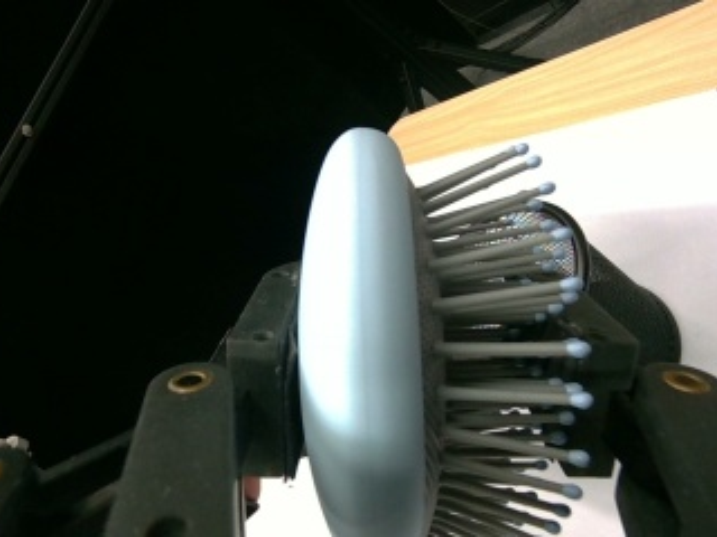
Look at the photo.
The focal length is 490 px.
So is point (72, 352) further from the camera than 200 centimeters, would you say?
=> No.
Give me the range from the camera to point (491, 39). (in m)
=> 1.607 meters.
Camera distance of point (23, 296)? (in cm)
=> 96.3 centimeters.
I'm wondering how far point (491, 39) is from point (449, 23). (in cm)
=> 19.6 centimeters.
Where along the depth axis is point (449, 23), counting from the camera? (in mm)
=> 1499 millimeters.
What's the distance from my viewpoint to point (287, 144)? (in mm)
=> 1303 millimeters.
